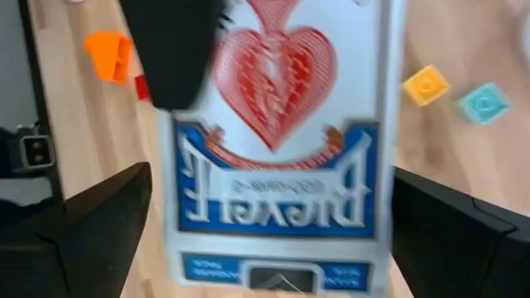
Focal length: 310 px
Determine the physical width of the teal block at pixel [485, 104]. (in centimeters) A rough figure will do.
The real-world width of the teal block at pixel [485, 104] is close to 4 cm.
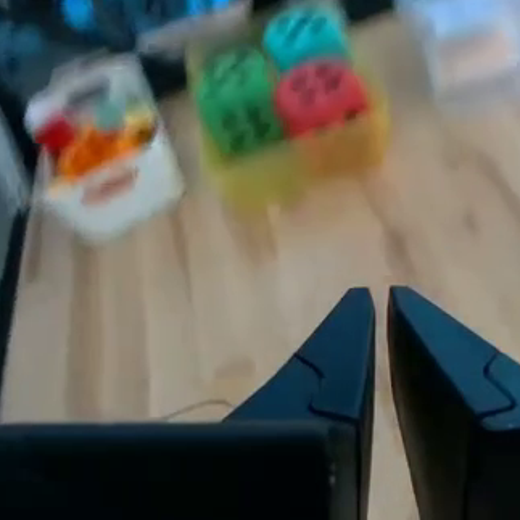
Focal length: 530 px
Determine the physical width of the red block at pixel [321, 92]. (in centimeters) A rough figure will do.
The real-world width of the red block at pixel [321, 92] is close to 8 cm.
